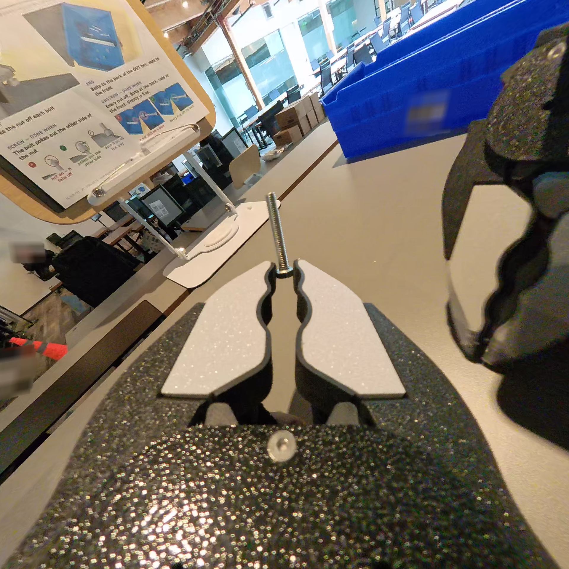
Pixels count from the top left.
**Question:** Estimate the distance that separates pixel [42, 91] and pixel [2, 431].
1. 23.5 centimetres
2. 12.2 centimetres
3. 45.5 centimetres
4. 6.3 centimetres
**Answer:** 3

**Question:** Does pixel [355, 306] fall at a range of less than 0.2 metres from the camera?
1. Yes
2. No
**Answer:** 1

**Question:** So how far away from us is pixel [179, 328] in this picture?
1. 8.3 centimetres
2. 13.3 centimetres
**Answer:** 1

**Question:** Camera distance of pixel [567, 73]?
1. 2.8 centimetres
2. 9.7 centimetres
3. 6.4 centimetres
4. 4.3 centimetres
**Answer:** 2

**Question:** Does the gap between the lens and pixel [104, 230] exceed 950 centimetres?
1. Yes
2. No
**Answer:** 2

